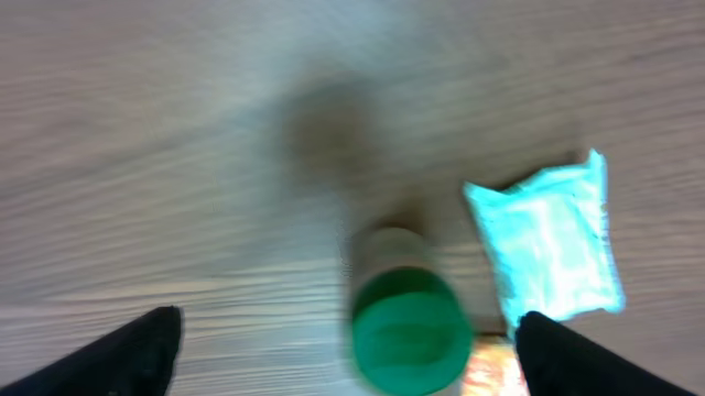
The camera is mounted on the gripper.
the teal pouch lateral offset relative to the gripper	Right 12.4cm
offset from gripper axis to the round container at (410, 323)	Right 2.6cm, down 4.1cm
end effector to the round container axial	4.4cm
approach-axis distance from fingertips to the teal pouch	13.1cm
